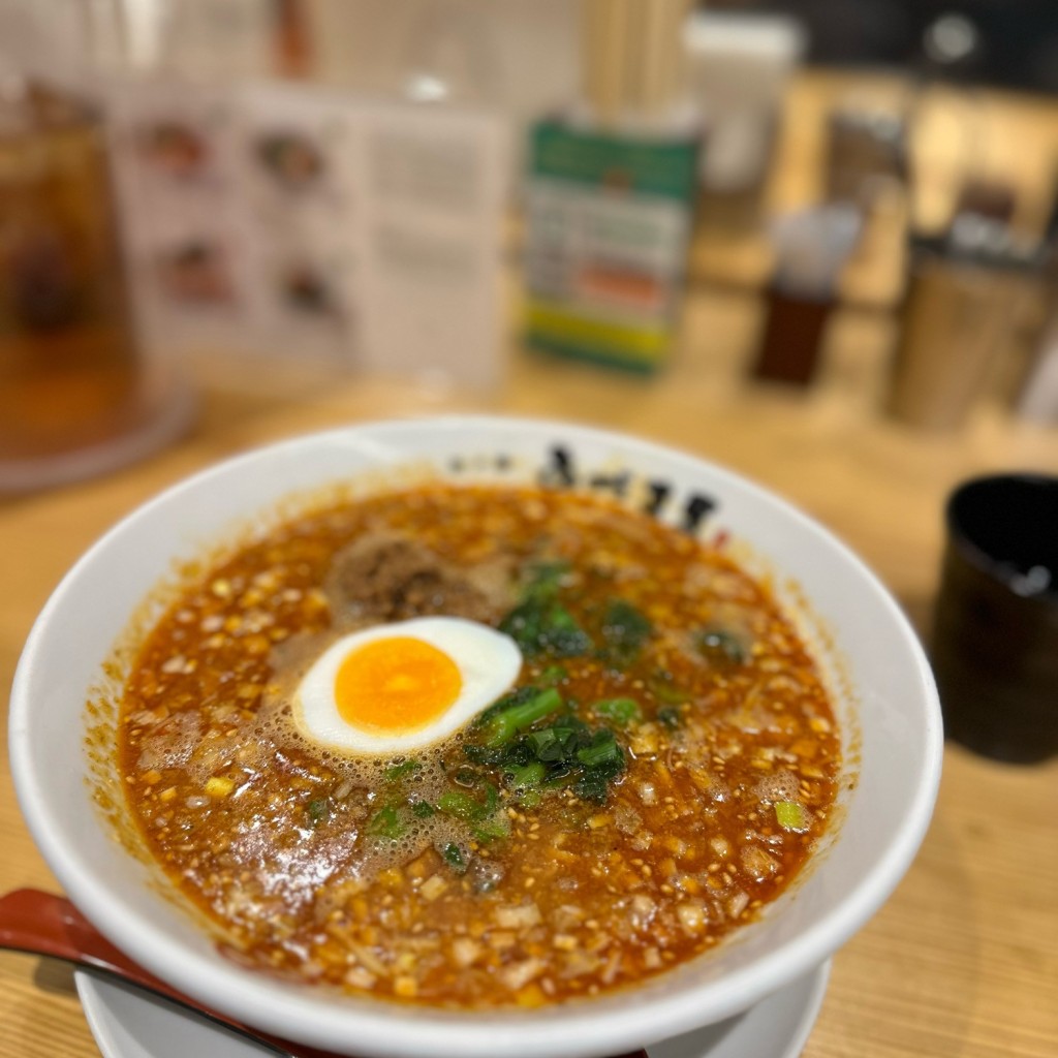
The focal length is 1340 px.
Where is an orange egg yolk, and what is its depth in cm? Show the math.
Pixel: (396, 685)
Edge pixels: (335, 694), (459, 675)
Apparent size = √((459 − 335)² + (694 − 675)²) = 125 px
Real size ≈ 3.1 cm
Distance from the camera = focal length × real size / apparent size = 1340 × 3.1 / 125 = 33.2 cm
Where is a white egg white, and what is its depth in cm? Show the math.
Pixel: (443, 633)
Edge pixels: (296, 720), (520, 651)
Apparent size = √((520 − 296)² + (720 − 651)²) = 234 px
Real size ≈ 5.8 cm
Distance from the camera = focal length × real size / apparent size = 1340 × 5.8 / 234 = 33.2 cm
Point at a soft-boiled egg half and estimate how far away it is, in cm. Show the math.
Pixel: (404, 685)
Edge pixels: (294, 716), (519, 651)
Apparent size = √((519 − 294)² + (716 − 651)²) = 234 px
Real size ≈ 5.7 cm
Distance from the camera = focal length × real size / apparent size = 1340 × 5.7 / 234 = 32.6 cm
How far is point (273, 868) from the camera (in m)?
0.285
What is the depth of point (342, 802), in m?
0.299
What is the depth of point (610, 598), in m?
0.363
